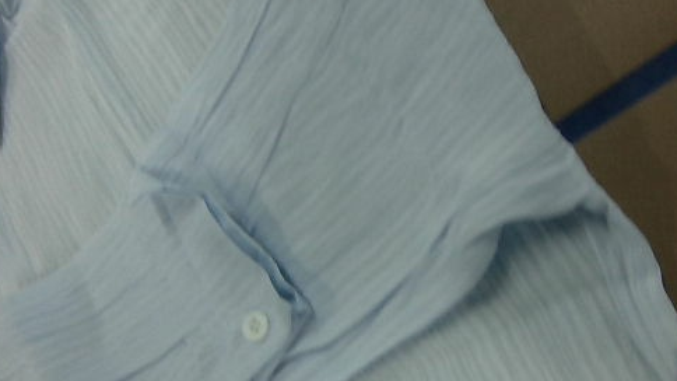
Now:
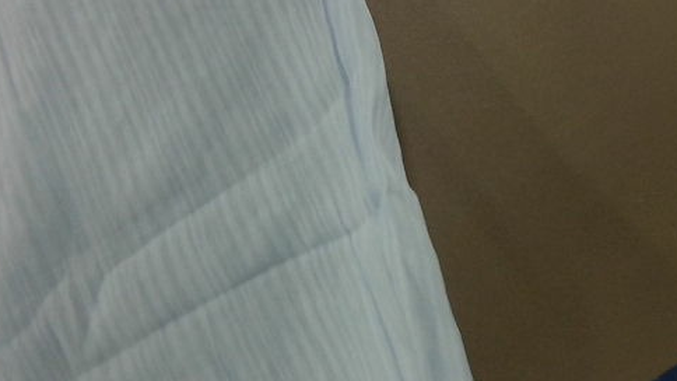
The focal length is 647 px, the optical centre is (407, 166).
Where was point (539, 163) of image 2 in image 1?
out of view
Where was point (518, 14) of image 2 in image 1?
out of view
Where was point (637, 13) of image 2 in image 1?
out of view
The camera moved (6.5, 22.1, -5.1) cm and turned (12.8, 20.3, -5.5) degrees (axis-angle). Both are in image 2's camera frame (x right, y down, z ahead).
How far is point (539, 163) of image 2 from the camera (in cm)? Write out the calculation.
Same point in image 1: out of view, so can't triangulate
Depth ≈ 22.6 cm
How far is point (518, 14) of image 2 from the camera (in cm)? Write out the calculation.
Same point in image 1: out of view, so can't triangulate
Depth ≈ 23.6 cm
